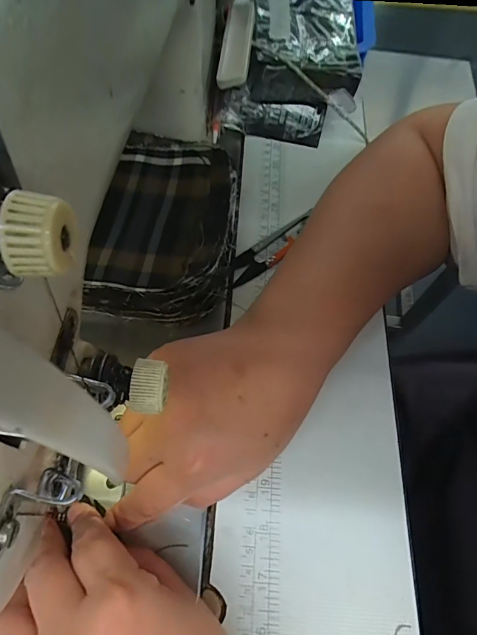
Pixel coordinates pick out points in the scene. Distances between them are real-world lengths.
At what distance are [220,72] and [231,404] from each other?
0.26m

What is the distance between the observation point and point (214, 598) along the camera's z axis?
0.22 metres

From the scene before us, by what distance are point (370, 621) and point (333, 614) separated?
0.02 meters

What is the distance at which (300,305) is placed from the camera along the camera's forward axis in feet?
0.75

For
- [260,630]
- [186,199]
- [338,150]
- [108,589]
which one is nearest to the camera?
[108,589]

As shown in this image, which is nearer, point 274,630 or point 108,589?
point 108,589

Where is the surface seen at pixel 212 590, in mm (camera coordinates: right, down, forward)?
(-15, 155, 222)

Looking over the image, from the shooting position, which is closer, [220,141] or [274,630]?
[274,630]

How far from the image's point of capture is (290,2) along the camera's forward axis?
34.0cm

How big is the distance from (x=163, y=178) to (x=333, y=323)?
16.0cm

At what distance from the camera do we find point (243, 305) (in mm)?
298

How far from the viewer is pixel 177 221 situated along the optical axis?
0.887 feet

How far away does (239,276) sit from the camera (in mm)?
316

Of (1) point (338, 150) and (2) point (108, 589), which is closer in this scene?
(2) point (108, 589)

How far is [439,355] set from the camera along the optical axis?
49.4 cm

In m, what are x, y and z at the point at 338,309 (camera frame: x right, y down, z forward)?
(0.058, -0.005, 0.233)

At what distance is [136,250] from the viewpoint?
0.26 meters

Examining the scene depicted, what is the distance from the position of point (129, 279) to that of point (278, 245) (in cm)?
13.3

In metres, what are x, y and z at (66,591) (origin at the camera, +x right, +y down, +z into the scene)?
(-0.075, 0.119, 0.169)

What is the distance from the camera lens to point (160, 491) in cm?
19.8

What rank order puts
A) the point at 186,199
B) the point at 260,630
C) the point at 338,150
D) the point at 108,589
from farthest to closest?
the point at 338,150 → the point at 186,199 → the point at 260,630 → the point at 108,589

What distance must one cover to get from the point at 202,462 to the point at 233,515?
0.07 m
